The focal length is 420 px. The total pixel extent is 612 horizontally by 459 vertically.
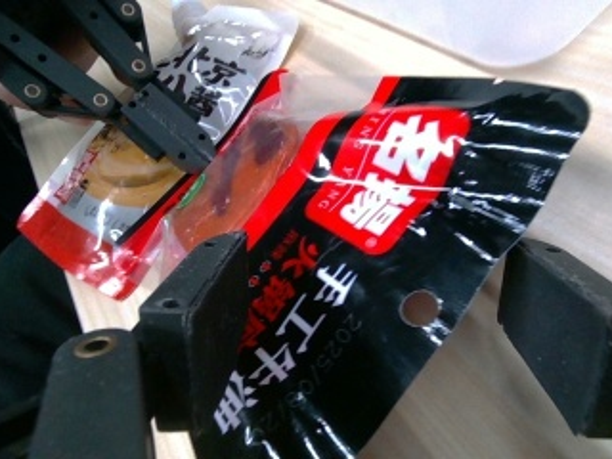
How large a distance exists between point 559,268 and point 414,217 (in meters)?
0.038

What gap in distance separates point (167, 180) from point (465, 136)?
14.0 centimetres

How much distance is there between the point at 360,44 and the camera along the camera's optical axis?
0.624 ft

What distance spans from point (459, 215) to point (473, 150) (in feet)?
0.053

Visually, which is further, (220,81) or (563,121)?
(220,81)

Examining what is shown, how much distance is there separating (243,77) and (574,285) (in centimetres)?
18.0

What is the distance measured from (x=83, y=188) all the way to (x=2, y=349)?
0.452 feet

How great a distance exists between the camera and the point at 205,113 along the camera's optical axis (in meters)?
0.204

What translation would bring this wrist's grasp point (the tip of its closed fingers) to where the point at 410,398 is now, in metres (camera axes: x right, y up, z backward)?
(0.012, -0.040, -0.002)

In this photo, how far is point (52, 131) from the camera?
298mm

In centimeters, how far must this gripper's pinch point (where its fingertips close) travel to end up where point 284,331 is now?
3.1

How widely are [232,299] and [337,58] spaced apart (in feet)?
0.481

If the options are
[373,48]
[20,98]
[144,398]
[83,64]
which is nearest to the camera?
[144,398]

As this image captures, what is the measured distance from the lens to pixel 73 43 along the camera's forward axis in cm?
19.6

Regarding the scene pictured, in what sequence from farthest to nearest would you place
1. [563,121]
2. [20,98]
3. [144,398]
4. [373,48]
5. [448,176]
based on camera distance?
[373,48] > [20,98] > [448,176] > [563,121] > [144,398]

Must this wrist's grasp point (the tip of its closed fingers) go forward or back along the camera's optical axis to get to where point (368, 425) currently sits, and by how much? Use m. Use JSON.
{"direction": "back", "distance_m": 0.029}

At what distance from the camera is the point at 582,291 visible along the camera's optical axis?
65 mm

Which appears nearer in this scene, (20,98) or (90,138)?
(20,98)

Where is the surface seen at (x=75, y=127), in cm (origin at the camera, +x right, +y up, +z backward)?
(-15.1, 6.8, -28.4)

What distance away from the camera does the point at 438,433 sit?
0.106 metres

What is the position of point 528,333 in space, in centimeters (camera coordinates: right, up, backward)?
(4.5, -2.1, -8.0)

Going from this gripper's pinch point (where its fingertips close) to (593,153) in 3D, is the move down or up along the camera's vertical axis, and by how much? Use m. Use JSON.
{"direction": "up", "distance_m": 0.029}

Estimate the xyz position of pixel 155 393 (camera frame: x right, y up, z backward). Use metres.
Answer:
(-0.024, -0.026, -0.069)

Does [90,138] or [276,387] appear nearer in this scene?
[276,387]

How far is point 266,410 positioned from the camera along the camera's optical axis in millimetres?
105

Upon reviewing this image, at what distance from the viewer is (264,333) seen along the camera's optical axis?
97 mm

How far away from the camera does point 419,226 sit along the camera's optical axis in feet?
0.337
